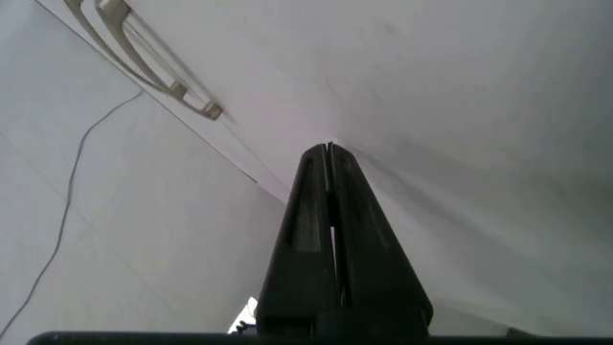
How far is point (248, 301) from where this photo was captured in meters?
0.732

